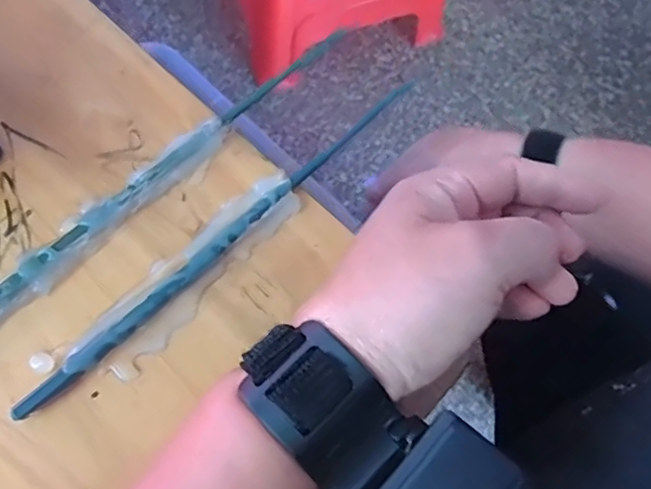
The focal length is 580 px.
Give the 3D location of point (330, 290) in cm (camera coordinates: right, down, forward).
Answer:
(0.2, 1.6, 20.1)

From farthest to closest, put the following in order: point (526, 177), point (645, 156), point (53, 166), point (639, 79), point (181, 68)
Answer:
point (639, 79) → point (181, 68) → point (645, 156) → point (53, 166) → point (526, 177)

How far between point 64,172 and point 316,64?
3.156ft

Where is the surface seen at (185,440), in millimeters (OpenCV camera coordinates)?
(-45, 63, 185)

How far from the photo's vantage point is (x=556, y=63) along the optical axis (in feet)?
3.904

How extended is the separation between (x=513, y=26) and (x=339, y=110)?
411mm

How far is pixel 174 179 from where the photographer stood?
27.7cm

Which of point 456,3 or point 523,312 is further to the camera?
point 456,3

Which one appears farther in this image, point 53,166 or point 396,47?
point 396,47

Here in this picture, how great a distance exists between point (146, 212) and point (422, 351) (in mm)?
151

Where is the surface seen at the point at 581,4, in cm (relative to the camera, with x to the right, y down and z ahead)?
(53.4, -50.3, 126.4)

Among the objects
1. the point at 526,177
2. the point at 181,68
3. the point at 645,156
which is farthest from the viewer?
the point at 181,68

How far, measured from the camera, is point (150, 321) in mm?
252

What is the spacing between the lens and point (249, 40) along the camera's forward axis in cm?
114.2

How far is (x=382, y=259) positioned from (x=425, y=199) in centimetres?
3.4

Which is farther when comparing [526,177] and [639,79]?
[639,79]

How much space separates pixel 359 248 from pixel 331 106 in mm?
977

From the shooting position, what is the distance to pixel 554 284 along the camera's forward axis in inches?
9.19

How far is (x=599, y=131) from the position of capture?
3.785ft

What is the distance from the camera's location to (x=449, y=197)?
218 mm

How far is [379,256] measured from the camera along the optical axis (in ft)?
0.643

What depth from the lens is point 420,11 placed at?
1.116 metres

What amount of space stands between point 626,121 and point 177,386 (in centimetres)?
114.6
